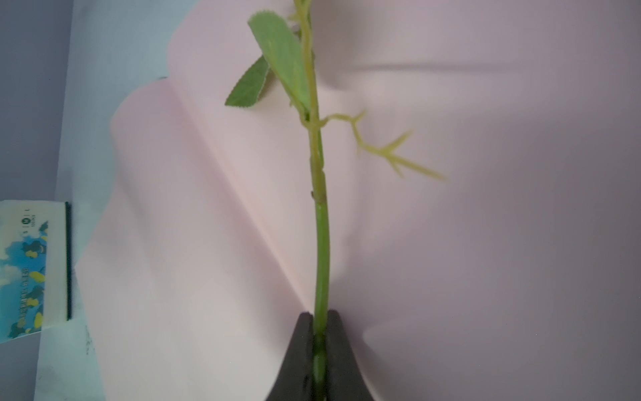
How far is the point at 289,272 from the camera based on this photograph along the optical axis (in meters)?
0.117

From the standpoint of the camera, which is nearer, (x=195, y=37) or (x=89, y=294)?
(x=195, y=37)

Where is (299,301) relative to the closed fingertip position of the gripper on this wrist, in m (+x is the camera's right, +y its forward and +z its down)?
(-0.007, 0.021, 0.001)

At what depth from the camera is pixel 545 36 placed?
7.1cm

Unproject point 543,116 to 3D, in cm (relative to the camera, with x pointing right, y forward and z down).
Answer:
(7.2, 7.1, -2.3)

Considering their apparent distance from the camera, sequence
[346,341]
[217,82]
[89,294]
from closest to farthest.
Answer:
1. [346,341]
2. [217,82]
3. [89,294]

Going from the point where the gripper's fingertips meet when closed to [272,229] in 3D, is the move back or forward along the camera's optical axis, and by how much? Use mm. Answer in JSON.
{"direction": "forward", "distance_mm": 27}

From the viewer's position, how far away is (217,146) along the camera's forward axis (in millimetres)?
146

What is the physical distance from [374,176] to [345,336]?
2.24 inches

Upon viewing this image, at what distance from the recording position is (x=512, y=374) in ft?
0.242

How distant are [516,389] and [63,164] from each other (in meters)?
0.490

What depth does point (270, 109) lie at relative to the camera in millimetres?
123

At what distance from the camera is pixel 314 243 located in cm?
11.0

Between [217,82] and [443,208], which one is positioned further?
[217,82]

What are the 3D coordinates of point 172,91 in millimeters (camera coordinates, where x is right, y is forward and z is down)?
(-115, 180, -78)

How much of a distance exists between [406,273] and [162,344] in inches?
7.43

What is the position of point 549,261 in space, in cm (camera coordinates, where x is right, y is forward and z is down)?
(7.2, 6.9, 1.9)

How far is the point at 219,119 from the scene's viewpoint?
0.480ft

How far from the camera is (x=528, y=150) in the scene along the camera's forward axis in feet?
0.237

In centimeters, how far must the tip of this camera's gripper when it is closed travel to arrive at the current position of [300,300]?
2.1

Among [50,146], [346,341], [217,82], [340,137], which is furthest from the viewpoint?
[50,146]

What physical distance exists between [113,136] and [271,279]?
241mm

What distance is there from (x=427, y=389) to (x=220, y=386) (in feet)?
0.391

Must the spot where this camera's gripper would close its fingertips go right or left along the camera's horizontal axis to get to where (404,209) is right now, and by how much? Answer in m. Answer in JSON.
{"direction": "right", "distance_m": 0.036}

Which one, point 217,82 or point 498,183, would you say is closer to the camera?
point 498,183

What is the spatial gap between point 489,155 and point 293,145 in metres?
0.081

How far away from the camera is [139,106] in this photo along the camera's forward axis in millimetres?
209
